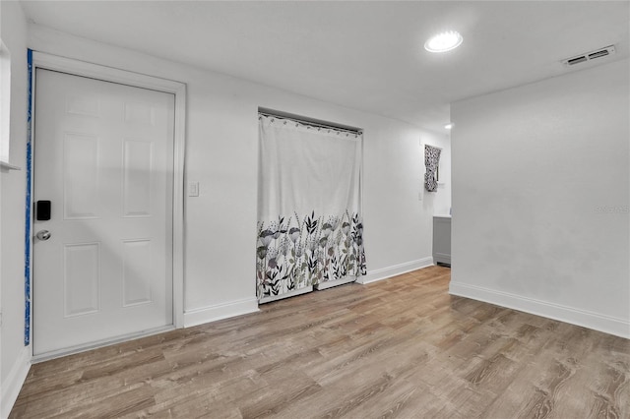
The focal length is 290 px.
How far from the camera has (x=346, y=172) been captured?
3.80 metres

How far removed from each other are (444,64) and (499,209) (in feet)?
5.46

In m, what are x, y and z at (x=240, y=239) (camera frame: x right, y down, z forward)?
(-0.73, 0.30, 2.87)

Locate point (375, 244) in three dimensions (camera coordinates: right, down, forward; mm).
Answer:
(849, 490, 4070)

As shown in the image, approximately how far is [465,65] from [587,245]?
77.2 inches

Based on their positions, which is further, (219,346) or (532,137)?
(532,137)

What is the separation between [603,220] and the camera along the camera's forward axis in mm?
2539

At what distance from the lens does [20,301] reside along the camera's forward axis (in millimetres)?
1830

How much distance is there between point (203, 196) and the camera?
264 cm

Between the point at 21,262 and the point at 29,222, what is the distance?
28cm

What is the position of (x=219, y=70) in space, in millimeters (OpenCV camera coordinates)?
(-881, -1279, 2664)

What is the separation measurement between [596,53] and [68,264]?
4.40 m

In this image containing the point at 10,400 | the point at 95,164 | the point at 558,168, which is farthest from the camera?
the point at 558,168

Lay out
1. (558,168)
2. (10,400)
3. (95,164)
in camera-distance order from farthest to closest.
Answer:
(558,168) > (95,164) > (10,400)

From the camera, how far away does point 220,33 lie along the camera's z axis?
2.11 meters

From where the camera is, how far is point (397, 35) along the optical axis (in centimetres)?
210

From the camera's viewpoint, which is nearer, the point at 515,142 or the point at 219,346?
the point at 219,346

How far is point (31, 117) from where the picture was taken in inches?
77.5

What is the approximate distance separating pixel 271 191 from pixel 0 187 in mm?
2046

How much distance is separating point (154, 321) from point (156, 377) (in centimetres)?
74

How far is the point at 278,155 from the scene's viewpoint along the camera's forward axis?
127 inches

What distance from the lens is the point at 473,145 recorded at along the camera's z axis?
334cm

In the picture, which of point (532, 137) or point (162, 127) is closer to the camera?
point (162, 127)
